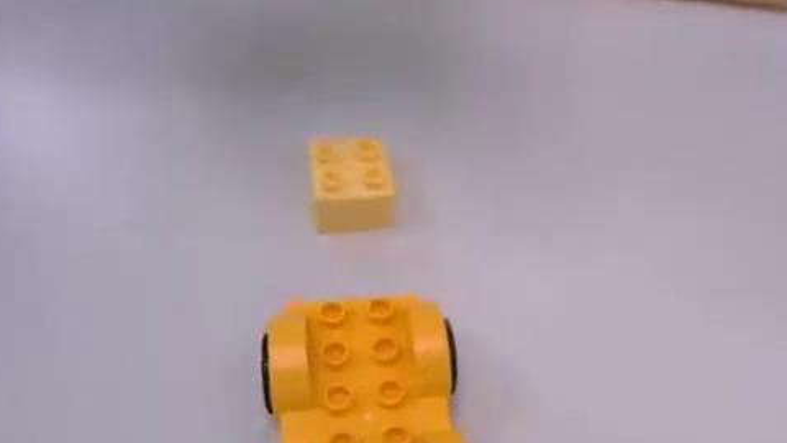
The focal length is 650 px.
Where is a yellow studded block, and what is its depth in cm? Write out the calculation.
Location: (353, 186)
Opposite edges: (313, 186), (394, 183)
Size in the image = sqrt((394 - 313)**2 + (186 - 183)**2) = 81 px
Real size ~ 3.2 cm
Distance from the camera = focal length * real size / size in the image = 650 * 3.2 / 81 = 25.7 cm
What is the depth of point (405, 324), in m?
0.214
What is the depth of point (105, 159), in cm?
27.3
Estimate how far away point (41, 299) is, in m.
0.229
